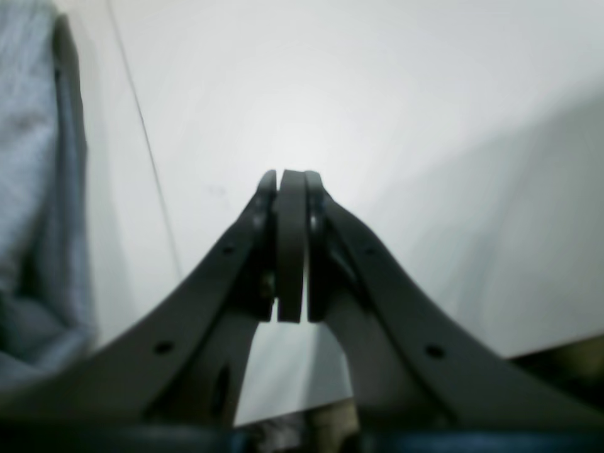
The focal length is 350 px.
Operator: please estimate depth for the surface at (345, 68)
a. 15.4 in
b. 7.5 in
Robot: b
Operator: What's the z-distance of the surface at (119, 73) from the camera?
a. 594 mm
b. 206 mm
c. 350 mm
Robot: b
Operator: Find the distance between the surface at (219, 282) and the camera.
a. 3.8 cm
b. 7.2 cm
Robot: b
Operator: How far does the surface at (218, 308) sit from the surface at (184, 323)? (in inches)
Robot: 0.3 in
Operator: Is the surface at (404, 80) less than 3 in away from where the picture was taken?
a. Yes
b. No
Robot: b
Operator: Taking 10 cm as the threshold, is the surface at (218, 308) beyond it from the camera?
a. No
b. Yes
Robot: a
